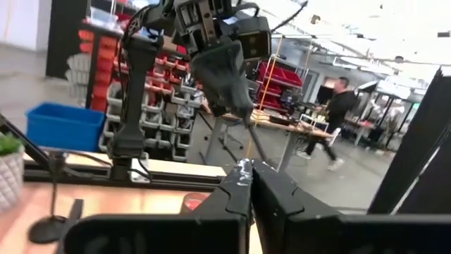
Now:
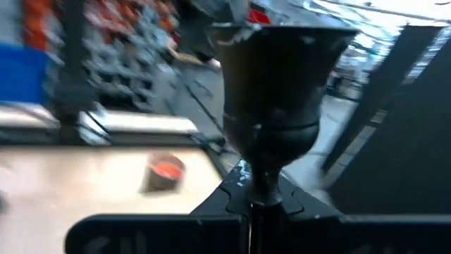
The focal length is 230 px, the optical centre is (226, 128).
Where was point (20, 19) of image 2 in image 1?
[89, 87]
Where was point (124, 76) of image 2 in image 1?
[164, 130]
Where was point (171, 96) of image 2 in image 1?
[205, 148]
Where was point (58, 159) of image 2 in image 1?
[110, 195]
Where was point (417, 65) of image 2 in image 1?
out of view
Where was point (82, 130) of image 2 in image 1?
[129, 171]
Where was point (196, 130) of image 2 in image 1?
[226, 175]
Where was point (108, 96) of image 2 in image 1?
[149, 148]
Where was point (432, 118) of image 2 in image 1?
out of view
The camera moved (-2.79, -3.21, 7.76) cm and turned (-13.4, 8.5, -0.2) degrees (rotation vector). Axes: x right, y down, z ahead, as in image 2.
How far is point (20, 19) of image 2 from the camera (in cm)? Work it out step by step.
Same point in image 1: (89, 87)
Lens distortion: small
With the camera's turn undone = (89, 87) rotated by (13.4, -8.5, 0.2) degrees = (24, 19)
Shift in x = 24 − 20 = 4 px, too small to triangulate
Depth by eye ≈ 189.5 cm
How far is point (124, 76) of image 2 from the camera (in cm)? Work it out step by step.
Same point in image 1: (164, 130)
Lens distortion: small
With the camera's turn undone = (164, 130) rotated by (13.4, -8.5, 0.2) degrees = (123, 74)
Shift in y = 74 − 76 = -2 px, too small to triangulate
Depth by eye ≈ 204.0 cm
